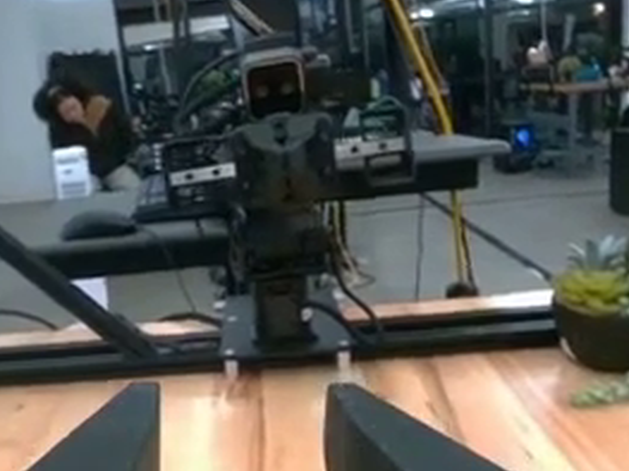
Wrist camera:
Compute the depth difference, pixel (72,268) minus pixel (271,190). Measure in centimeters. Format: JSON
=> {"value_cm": 55.0}
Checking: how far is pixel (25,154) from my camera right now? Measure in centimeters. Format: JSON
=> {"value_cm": 549.9}
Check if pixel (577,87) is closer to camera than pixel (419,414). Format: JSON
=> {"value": false}
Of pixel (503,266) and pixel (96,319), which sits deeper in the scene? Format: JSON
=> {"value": "pixel (503,266)"}
